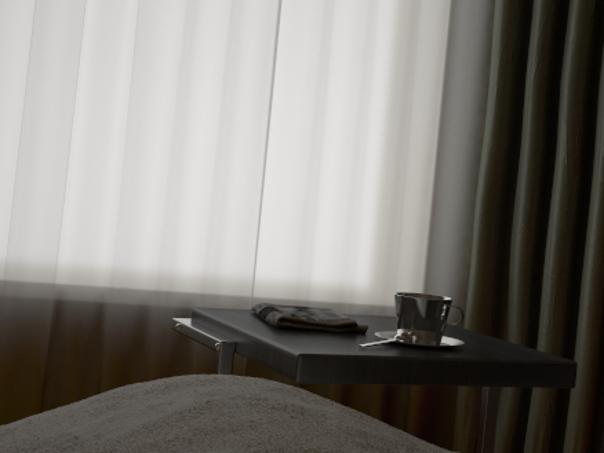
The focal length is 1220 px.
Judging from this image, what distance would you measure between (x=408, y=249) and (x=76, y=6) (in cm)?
99

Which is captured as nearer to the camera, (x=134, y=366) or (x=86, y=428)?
(x=86, y=428)

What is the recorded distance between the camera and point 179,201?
2.84 metres

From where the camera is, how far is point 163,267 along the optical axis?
2835mm

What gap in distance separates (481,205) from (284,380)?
635 millimetres

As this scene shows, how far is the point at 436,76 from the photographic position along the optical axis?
9.89 feet

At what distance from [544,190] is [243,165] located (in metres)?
0.72

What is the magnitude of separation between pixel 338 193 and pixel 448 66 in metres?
0.41

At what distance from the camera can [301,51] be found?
2925mm

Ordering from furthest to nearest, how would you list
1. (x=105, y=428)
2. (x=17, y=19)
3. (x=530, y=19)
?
(x=530, y=19) > (x=17, y=19) > (x=105, y=428)

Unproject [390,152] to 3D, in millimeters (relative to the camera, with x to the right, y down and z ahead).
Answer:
(219, -183, 2982)

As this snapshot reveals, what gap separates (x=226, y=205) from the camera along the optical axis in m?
2.87

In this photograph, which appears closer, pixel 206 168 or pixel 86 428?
pixel 86 428

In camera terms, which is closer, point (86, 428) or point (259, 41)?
point (86, 428)

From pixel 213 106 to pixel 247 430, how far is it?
1.69m

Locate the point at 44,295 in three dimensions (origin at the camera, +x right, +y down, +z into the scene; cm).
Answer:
(-58, 15, 278)

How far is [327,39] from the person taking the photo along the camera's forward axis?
289cm

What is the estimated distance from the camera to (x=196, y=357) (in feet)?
9.41

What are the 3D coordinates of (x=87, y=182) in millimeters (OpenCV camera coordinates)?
(-490, -102, 2808)

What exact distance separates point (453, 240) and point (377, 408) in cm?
45

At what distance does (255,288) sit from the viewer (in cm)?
294

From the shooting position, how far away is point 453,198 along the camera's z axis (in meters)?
3.02

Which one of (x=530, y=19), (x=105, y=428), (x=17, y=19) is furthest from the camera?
(x=530, y=19)
